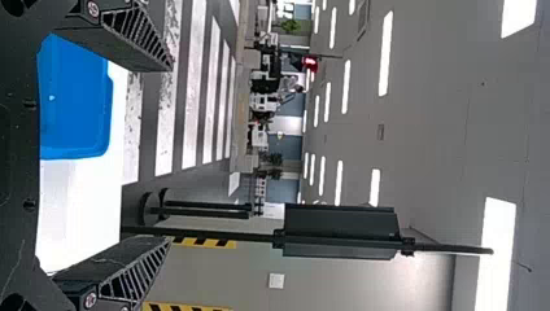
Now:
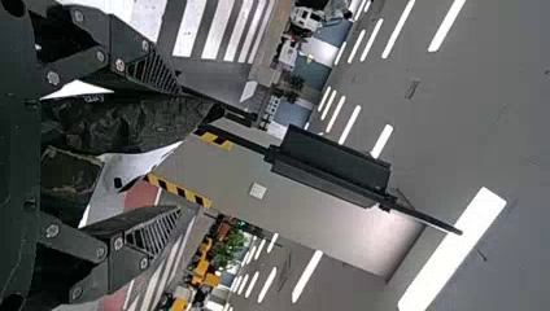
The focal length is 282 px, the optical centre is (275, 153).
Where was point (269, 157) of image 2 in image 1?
[277, 243]
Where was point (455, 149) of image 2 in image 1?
[444, 171]
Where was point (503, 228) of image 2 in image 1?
[528, 231]
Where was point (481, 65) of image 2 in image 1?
[428, 93]
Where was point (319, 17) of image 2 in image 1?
[275, 98]
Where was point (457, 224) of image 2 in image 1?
[483, 244]
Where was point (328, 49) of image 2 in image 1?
[293, 121]
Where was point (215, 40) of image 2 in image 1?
[191, 149]
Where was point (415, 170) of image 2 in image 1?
[418, 203]
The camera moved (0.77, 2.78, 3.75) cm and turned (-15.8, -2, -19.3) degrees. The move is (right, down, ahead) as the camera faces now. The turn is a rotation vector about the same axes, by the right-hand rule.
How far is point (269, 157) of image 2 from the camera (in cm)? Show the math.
Match in image 1: (277, 243)
Lens distortion: small
Corrected for the turn = (277, 243) rotated by (15.8, 2, 19.3) degrees = (271, 161)
Shift in y = 161 - 157 = 4 px, too small to triangulate
Estimated depth: about 163.7 cm
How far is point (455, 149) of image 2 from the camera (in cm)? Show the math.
Match in image 1: (444, 171)
Lens distortion: small
Corrected for the turn = (444, 171) rotated by (15.8, 2, 19.3) degrees = (454, 152)
Shift in y = 152 - 149 = 3 px, too small to triangulate
Estimated depth: about 252.6 cm
